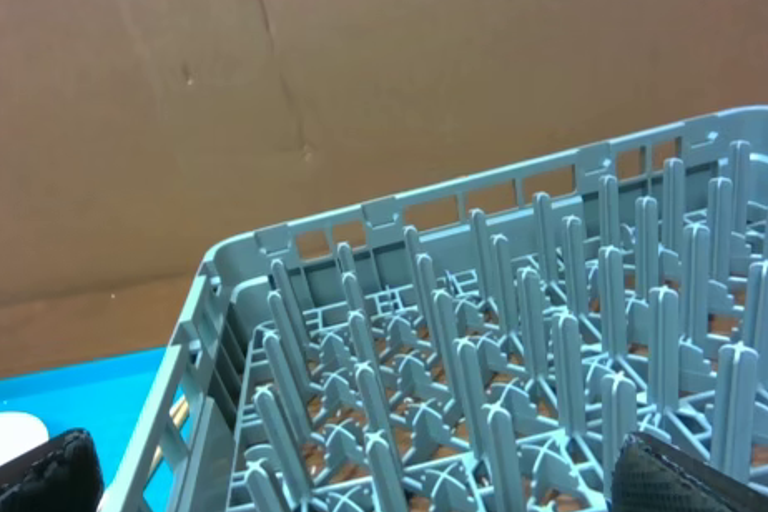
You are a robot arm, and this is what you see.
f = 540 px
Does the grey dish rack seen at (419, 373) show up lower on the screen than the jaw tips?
no
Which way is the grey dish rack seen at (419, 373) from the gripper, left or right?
right
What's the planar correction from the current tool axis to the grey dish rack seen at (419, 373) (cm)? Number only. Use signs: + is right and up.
(4.3, -14.9)
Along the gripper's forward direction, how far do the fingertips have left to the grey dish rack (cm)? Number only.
23.0
